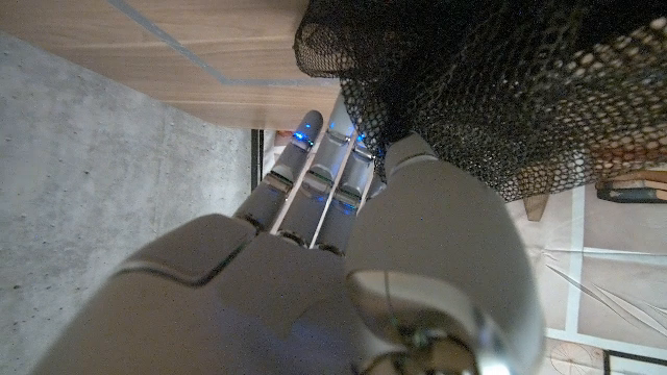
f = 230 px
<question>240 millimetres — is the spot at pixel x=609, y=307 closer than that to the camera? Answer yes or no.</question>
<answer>no</answer>
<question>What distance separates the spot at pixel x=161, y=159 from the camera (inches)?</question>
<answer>Its depth is about 19.5 inches.</answer>
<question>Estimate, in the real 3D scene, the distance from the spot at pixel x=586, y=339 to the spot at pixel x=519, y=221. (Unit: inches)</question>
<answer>Close to 9.1 inches.</answer>
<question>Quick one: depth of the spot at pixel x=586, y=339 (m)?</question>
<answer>The camera is 0.445 metres from the spot at pixel x=586, y=339.</answer>
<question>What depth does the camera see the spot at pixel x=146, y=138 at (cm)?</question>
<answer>Roughly 46.1 centimetres from the viewpoint.</answer>
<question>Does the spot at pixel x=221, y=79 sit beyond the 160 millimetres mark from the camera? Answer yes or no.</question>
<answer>yes</answer>
